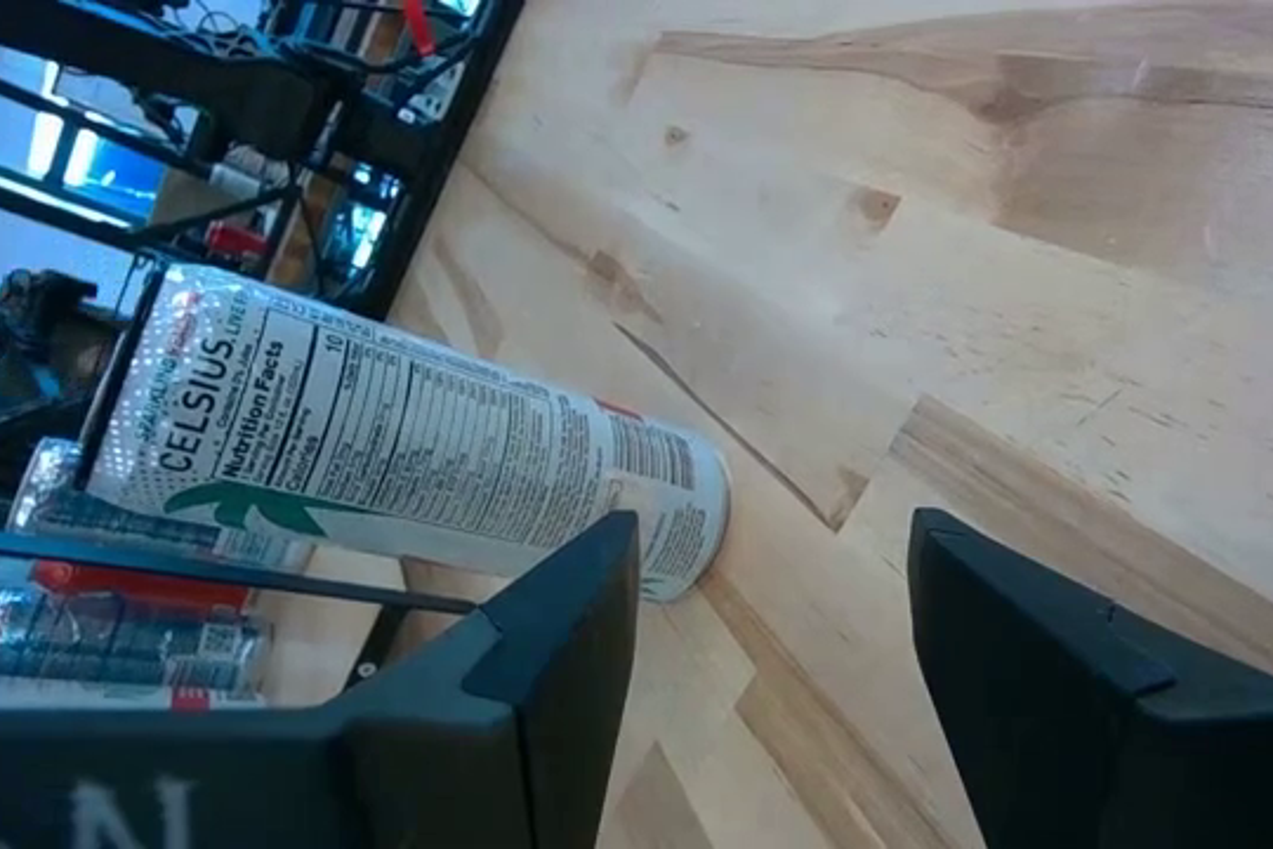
To pick up the white can located at (291, 423), how wide is it across? (in cm)

That'd be about 5.3 cm.

From end to end, how long is the white can located at (291, 423)? (in cm)

About 15.6 cm, I think.

Estimate the camera's range to the white can located at (291, 423). (in cm)

Roughly 16.3 cm from the viewpoint.

